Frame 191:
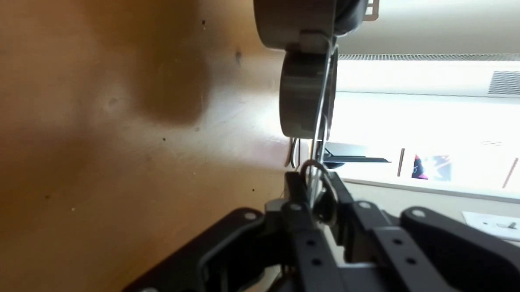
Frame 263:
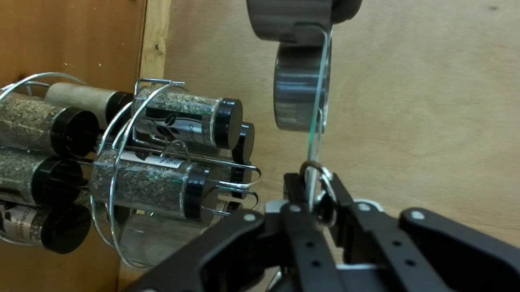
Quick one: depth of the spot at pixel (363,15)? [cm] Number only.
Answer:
47.9
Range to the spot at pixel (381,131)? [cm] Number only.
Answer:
48.9
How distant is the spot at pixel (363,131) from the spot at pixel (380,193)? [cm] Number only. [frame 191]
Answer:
114.3
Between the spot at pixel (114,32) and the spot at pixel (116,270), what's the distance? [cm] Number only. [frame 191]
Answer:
10.6
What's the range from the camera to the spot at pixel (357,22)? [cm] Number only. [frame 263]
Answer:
48.1
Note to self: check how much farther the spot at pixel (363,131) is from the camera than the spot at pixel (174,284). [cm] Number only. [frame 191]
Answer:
169.6
